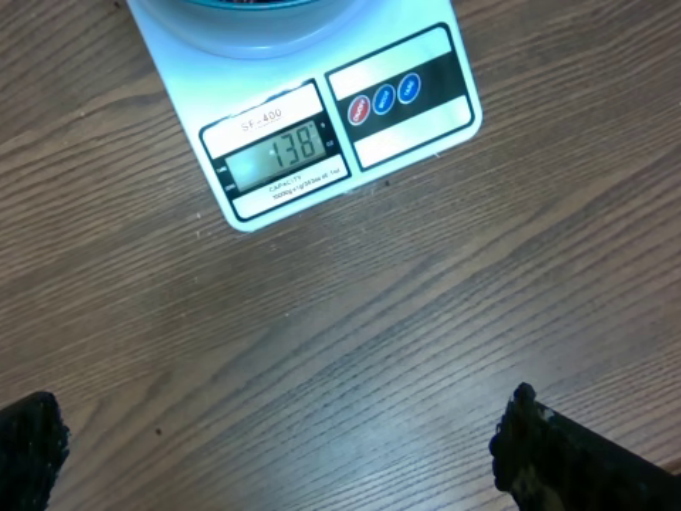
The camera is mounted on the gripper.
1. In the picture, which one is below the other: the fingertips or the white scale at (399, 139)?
the fingertips
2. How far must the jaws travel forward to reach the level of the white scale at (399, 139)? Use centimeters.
roughly 18.6 cm
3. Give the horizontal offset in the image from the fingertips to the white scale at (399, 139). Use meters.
right by 0.060 m
